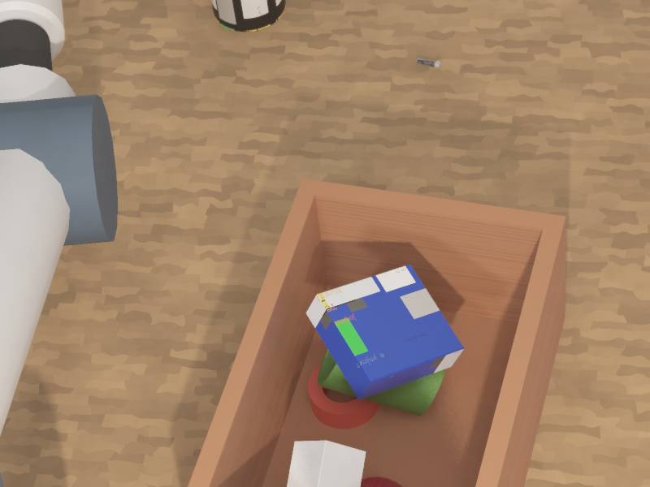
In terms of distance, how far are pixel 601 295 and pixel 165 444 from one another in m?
0.357

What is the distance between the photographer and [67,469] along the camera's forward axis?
145.7cm

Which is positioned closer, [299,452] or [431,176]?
[299,452]

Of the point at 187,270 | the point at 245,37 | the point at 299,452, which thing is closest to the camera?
the point at 299,452

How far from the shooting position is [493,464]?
128.3 cm

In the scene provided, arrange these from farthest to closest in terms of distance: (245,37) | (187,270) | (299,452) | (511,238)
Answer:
(245,37) > (187,270) > (511,238) > (299,452)

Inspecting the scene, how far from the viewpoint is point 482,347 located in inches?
58.76

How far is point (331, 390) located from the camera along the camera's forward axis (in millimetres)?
1479

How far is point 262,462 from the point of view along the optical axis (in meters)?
1.417

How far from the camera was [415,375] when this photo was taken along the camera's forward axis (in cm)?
137.9

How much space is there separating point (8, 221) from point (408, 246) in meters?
0.355

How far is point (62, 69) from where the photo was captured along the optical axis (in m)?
1.738

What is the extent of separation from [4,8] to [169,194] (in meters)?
0.269

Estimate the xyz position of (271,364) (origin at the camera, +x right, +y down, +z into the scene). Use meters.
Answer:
(-0.038, 0.087, 1.403)

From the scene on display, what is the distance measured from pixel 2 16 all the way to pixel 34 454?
328mm

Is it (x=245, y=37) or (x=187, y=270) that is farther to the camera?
(x=245, y=37)

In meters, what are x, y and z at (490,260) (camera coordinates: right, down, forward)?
(0.123, 0.012, 1.456)

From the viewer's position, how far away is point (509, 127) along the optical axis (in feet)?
5.392

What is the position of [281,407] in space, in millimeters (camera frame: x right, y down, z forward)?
(-32, 122, 1449)

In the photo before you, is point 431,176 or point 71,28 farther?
point 71,28

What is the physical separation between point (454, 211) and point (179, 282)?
25.8 cm

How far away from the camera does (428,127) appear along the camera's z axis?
1.652 metres

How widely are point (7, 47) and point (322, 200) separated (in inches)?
10.11
